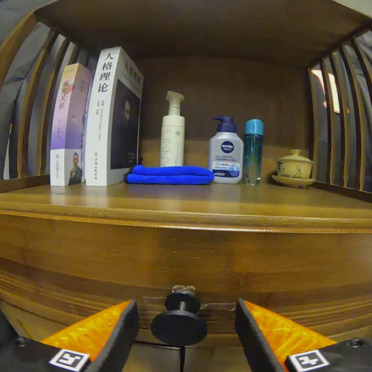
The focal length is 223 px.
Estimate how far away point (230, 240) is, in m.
0.154
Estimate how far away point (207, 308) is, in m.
0.166
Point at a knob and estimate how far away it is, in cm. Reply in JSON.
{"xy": [179, 327], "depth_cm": 11.9}
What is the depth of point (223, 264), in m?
0.159
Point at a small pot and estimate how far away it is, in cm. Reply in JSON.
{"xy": [294, 165], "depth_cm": 38.4}
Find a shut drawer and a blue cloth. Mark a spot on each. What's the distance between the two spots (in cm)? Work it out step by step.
Shut drawer: pixel (195, 265), depth: about 16.0 cm
Blue cloth: pixel (169, 175), depth: about 34.0 cm
Offset in the image plane: about 12.2 cm
Depth offset = 34.0 - 16.0 = 18.0 cm
Distance = sqrt(offset in the image plane^2 + depth offset^2) = sqrt(12.2^2 + 18.0^2) = 21.7 cm
